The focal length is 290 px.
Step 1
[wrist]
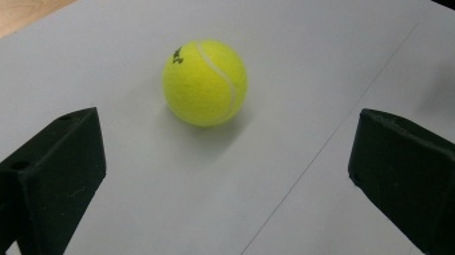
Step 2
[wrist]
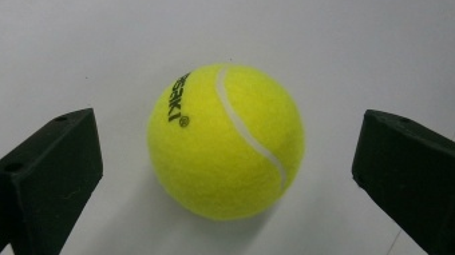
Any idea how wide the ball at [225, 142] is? 58 millimeters
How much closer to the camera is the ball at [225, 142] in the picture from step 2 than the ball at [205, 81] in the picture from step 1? 102 millimeters
